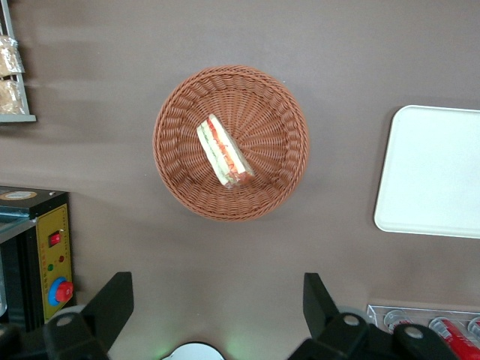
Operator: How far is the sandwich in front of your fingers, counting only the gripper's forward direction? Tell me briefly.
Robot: Estimated 35.1 cm.
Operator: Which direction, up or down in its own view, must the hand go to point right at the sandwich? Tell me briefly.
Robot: Up in the wrist-cam view.
